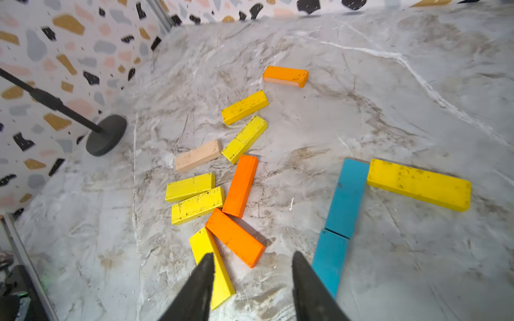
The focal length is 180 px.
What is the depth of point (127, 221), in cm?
33.2
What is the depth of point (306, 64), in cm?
35.5
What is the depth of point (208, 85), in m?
0.431
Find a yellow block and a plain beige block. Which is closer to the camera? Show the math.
Yellow block: at (419, 184), depth ≈ 19.9 cm
Plain beige block: at (198, 154), depth ≈ 32.7 cm
Compare the depths: 19.9 < 32.7
Closer to the camera: yellow block
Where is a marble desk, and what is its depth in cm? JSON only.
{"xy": [362, 83], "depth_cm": 29.5}
